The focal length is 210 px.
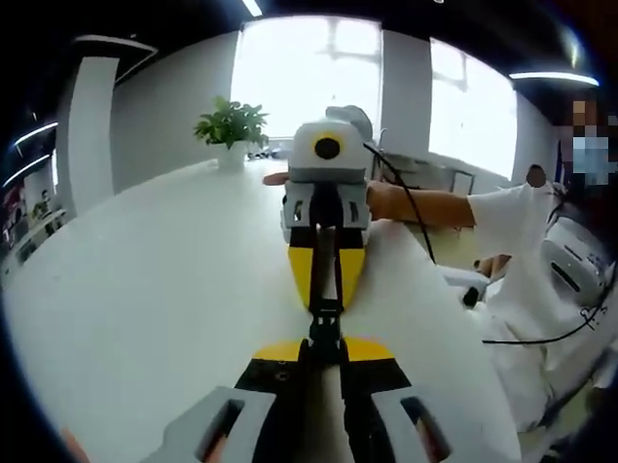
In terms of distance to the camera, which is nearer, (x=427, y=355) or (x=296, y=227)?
(x=427, y=355)

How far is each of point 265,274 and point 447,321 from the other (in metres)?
0.175

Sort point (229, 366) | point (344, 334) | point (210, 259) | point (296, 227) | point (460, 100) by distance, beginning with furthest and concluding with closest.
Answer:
point (460, 100) → point (210, 259) → point (296, 227) → point (344, 334) → point (229, 366)

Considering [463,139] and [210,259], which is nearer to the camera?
[210,259]

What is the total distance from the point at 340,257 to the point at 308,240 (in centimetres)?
3.1

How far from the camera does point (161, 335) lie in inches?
4.60

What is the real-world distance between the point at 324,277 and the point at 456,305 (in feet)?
0.437

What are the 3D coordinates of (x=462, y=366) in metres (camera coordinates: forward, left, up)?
(0.092, -0.109, -0.094)

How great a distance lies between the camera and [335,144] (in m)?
0.173

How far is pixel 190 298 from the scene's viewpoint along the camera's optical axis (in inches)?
6.27

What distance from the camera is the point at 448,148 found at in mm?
2001

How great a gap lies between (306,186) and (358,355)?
6.68 inches

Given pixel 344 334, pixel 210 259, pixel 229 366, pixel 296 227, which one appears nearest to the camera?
pixel 229 366

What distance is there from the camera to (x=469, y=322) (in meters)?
0.127

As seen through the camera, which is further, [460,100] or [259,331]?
[460,100]

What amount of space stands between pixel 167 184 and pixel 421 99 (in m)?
2.550

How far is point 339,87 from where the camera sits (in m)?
1.910

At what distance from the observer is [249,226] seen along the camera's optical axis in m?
0.300

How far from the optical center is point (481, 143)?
73.64 inches

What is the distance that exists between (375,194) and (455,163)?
264.1 cm

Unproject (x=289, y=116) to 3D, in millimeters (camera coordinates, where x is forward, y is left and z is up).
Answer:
(2083, 231, 1315)

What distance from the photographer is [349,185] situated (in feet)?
0.699

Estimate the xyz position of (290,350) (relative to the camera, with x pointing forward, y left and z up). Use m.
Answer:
(0.090, 0.010, -0.059)
